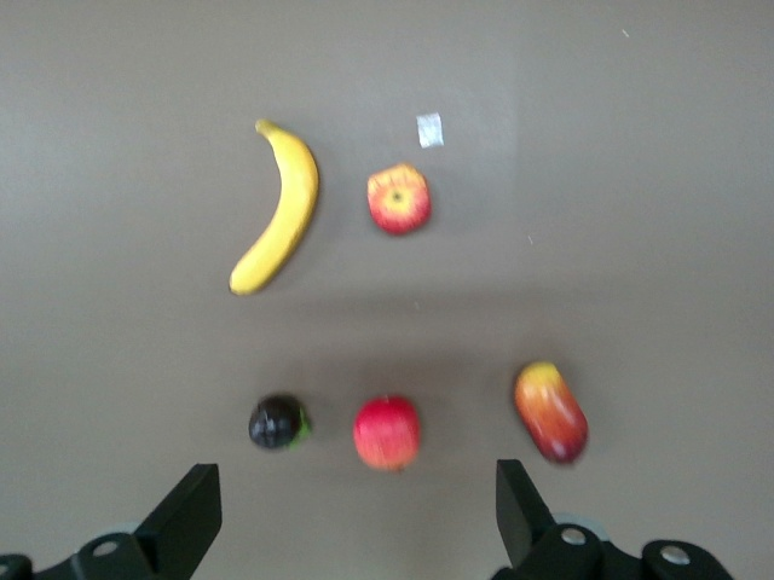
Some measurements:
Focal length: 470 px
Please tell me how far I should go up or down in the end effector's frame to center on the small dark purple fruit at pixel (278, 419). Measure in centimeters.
down 10.8 cm
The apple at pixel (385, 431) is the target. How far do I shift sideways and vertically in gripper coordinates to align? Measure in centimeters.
right 0.4 cm and down 11.5 cm
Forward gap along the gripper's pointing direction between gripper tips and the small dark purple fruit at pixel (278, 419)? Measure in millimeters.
around 350 mm
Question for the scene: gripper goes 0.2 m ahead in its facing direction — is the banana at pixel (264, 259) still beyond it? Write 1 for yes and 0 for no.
1
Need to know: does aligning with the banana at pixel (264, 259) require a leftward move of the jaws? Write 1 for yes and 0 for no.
1
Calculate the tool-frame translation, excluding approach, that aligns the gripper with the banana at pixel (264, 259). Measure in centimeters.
left 12.7 cm and up 7.1 cm
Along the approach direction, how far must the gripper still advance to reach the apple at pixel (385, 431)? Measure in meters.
around 0.332 m
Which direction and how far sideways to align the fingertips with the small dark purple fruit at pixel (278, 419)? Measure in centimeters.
left 11.5 cm
